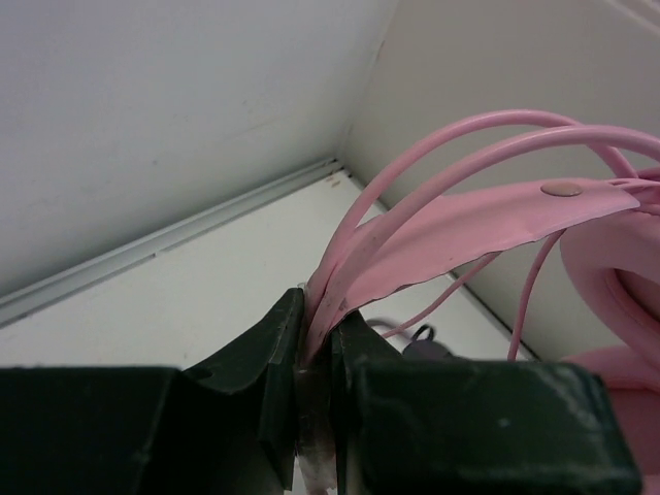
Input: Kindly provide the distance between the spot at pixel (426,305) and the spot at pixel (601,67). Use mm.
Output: 503
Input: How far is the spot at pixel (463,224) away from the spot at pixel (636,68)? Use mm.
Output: 651
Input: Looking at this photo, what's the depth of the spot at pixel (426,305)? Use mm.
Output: 837
